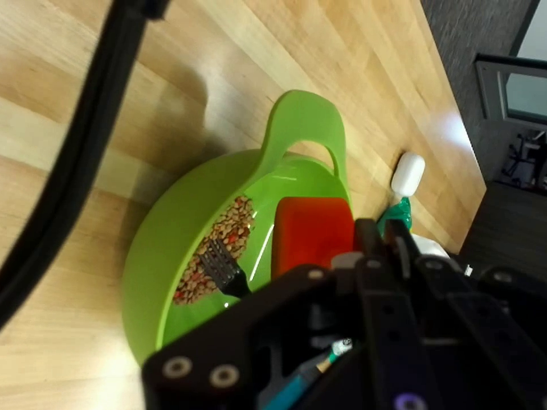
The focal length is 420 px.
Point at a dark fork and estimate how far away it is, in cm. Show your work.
Pixel: (220, 266)
Endpoints: (212, 279), (237, 260)
Span in pixels = sqrt((237 - 212)^2 + (279 - 260)^2) = 31 px
True span ≈ 2.4 cm
Distance from the camera = focal length * true span / span in pixels = 420 * 2.4 / 31 = 32.5 cm
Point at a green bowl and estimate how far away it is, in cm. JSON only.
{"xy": [151, 273], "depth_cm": 21.9}
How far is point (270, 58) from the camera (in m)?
0.332
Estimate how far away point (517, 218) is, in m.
1.244
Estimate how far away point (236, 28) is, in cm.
29.8
